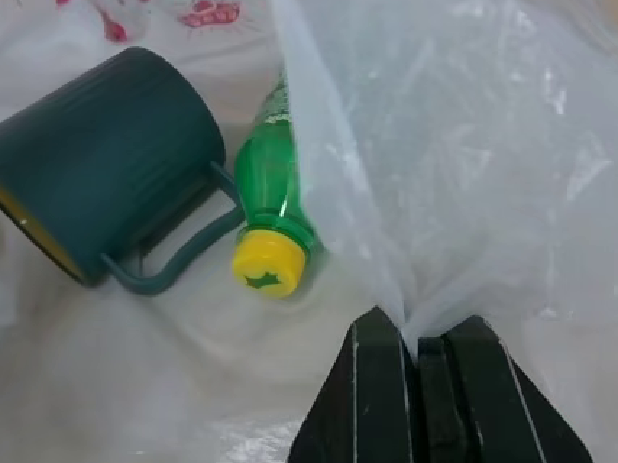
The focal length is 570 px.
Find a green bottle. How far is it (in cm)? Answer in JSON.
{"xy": [275, 175], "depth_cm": 23.1}
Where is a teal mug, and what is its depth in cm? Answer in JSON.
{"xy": [100, 162], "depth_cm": 23.6}
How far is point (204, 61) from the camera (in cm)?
34.5
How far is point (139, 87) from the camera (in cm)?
25.3
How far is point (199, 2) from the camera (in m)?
0.360
